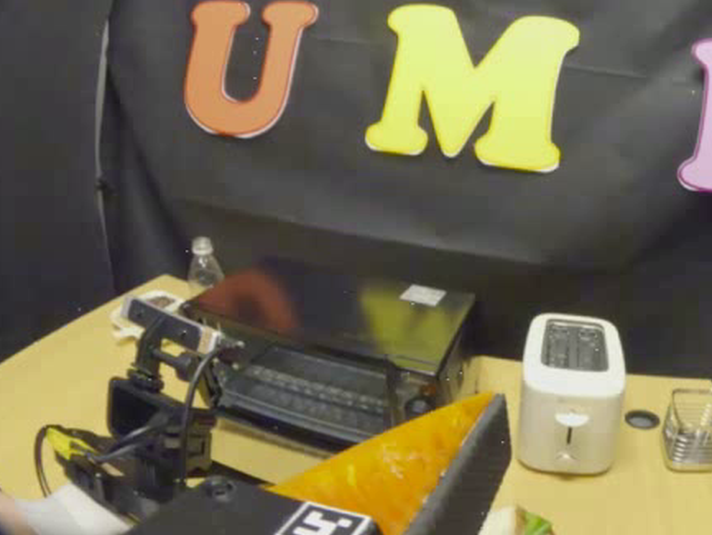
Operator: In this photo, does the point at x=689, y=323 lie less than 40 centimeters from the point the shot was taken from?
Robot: no
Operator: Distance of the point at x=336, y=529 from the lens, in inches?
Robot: 3.4
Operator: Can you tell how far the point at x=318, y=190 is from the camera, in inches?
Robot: 40.1
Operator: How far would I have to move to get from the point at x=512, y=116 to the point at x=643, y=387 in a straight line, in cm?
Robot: 57.7
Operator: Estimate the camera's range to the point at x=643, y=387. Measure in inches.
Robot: 30.3
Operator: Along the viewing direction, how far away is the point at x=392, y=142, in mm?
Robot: 935
